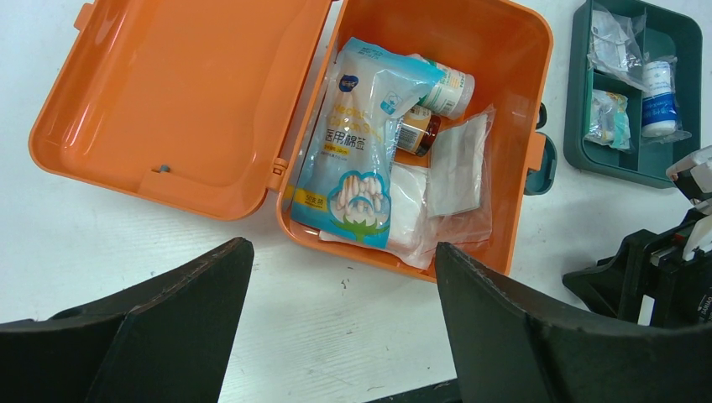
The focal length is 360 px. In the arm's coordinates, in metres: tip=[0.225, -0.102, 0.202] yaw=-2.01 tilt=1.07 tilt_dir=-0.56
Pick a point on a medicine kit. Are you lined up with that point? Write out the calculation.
Medicine kit: pixel (166, 119)
Where the gripper would land if it went straight down: (308, 258)
Offset right in the image ≈ -0.106 m
Offset up in the image ≈ 0.091 m
Image right, in the arm's axes = (cos(yaw), sin(yaw)) = (cos(-2.01), sin(-2.01)) = (-0.425, -0.905)
Image up, in the arm's axes = (-sin(yaw), cos(yaw)) = (0.905, -0.425)
Move = offset right * image right + offset up * image up = -0.106 * (-0.425, -0.905) + 0.091 * (0.905, -0.425) = (0.127, 0.057) m
Goal = tip + move = (0.225, -0.102) + (0.127, 0.057) = (0.352, -0.045) m
Length of the move = sqrt(0.127^2 + 0.057^2) = 0.139 m
Lined up (within 0.02 m)? 0.139 >= 0.02, so no
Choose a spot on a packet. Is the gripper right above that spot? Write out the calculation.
Packet: pixel (381, 80)
Where the gripper would land if it went straight down: (308, 258)
Offset right in the image ≈ 0.050 m
Offset up in the image ≈ 0.141 m
Image right, in the arm's axes = (cos(yaw), sin(yaw)) = (cos(-2.01), sin(-2.01)) = (-0.425, -0.905)
Image up, in the arm's axes = (-sin(yaw), cos(yaw)) = (0.905, -0.425)
Move = offset right * image right + offset up * image up = 0.050 * (-0.425, -0.905) + 0.141 * (0.905, -0.425) = (0.106, -0.105) m
Goal = tip + move = (0.225, -0.102) + (0.106, -0.105) = (0.331, -0.207) m
Length of the move = sqrt(0.106^2 + (-0.105)^2) = 0.149 m
Lined up (within 0.02 m)? 0.149 >= 0.02, so no
